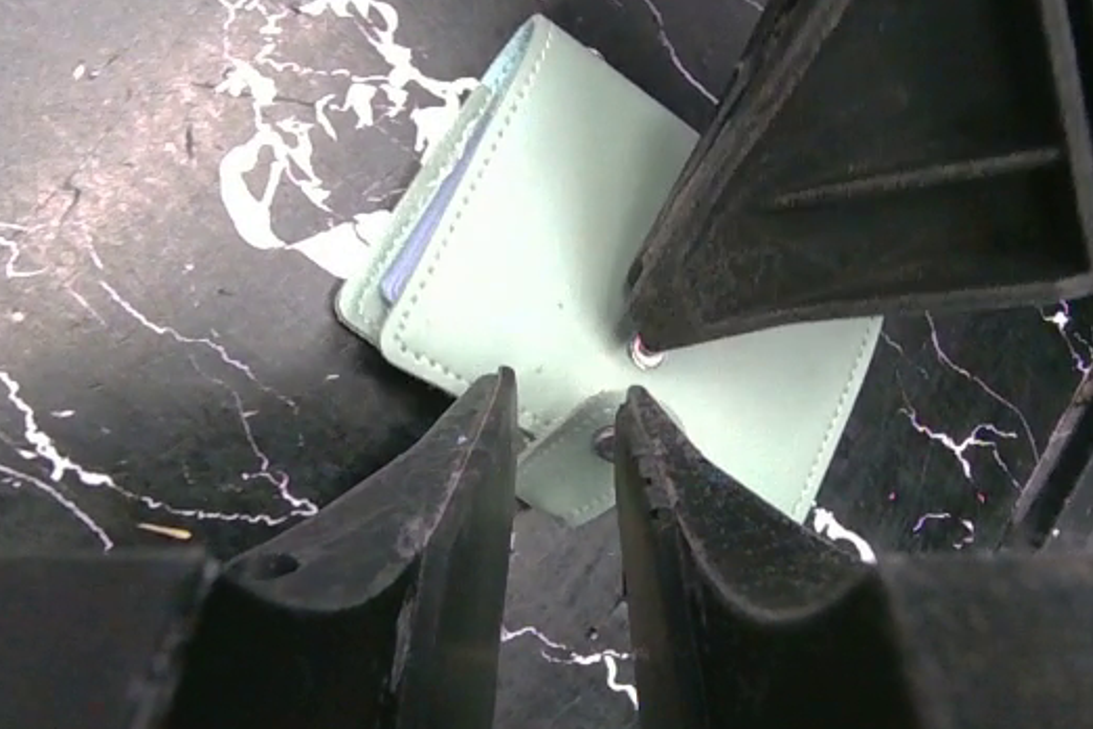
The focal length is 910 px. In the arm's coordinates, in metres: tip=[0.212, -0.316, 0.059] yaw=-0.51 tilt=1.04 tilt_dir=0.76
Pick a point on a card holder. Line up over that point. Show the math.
Card holder: at (482, 294)
Spot straight below the gripper: (466, 394)
Error right in the picture ≈ -0.004 m
Error up in the picture ≈ 0.019 m
Picture right, in the arm's axes = (cos(yaw), sin(yaw)) = (cos(-0.51), sin(-0.51)) = (0.873, -0.488)
Picture up, in the arm's axes = (-sin(yaw), cos(yaw)) = (0.488, 0.873)
Move = error right × picture right + error up × picture up = -0.004 × (0.873, -0.488) + 0.019 × (0.488, 0.873) = (0.006, 0.019) m
Goal = tip + move = (0.212, -0.316) + (0.006, 0.019) = (0.218, -0.297) m
Length of the move = √(0.006² + 0.019²) = 0.01992 m
Lined up to begin with (within 0.02 m)? 0.01992 < 0.02, so yes
